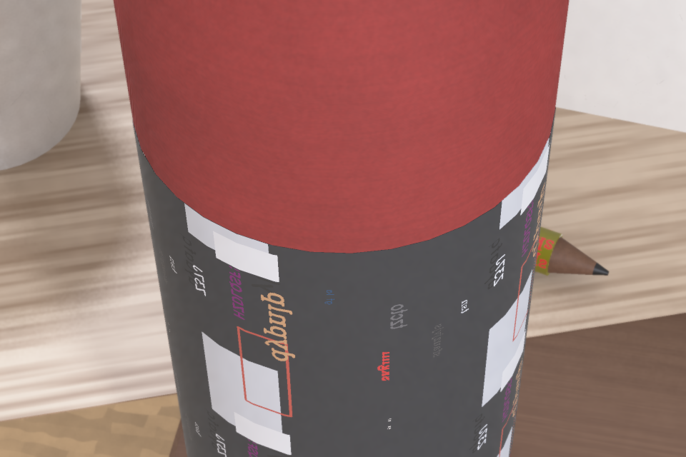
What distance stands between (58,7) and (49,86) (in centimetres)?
2.9

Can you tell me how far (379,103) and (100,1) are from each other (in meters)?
0.31

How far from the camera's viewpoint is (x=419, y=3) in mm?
230

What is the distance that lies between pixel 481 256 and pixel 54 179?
227mm

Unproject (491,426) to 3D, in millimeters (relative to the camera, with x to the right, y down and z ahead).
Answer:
(31, 41, 328)

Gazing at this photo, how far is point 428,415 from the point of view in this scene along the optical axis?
1.002ft

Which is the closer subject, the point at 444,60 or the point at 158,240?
the point at 444,60

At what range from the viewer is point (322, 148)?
24.3 cm

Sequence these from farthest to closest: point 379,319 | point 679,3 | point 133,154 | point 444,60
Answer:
point 133,154 → point 679,3 → point 379,319 → point 444,60

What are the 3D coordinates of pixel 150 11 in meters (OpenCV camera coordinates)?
(-0.029, -0.033, 0.242)

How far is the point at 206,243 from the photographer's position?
27.3 centimetres

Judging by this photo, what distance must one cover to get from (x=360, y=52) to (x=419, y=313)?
0.06m

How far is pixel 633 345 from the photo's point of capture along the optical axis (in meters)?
0.43

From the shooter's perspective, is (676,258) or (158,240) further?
(676,258)

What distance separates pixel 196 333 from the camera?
0.984 ft

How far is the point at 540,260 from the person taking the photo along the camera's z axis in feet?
1.45

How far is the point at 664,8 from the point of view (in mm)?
450

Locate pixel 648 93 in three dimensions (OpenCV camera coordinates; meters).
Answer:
(0.091, -0.040, 0.476)

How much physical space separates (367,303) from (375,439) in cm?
4.3

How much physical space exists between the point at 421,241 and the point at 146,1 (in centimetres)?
6.0

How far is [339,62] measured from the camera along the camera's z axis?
23.2 centimetres

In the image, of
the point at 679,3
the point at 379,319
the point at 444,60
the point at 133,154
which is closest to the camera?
the point at 444,60

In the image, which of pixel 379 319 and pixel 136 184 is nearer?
pixel 379 319
